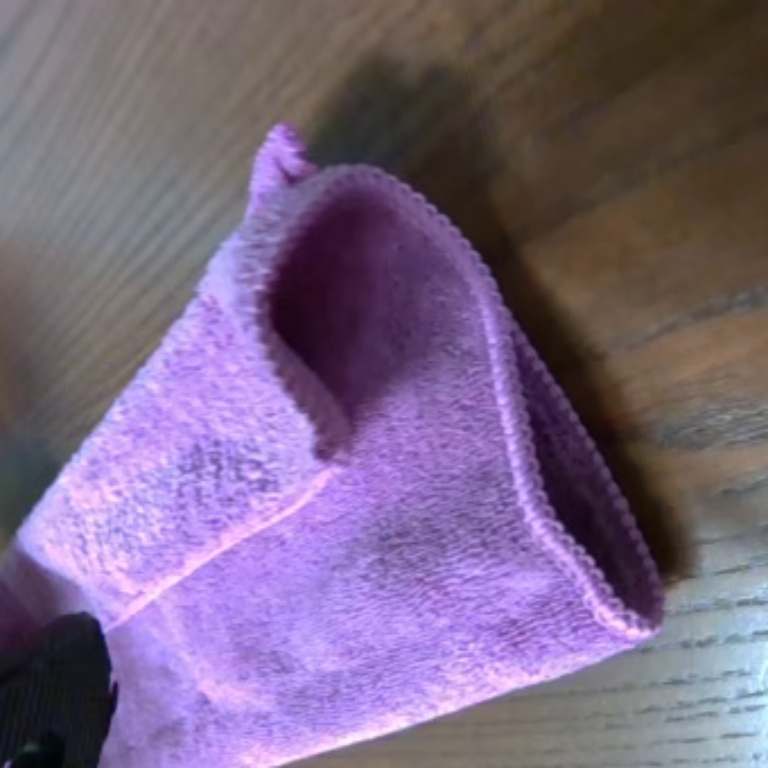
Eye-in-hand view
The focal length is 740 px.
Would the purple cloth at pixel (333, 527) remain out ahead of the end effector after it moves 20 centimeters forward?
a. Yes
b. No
b
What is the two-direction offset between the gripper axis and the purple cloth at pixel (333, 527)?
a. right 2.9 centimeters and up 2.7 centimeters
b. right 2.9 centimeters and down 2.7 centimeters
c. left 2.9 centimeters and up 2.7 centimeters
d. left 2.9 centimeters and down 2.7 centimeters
d
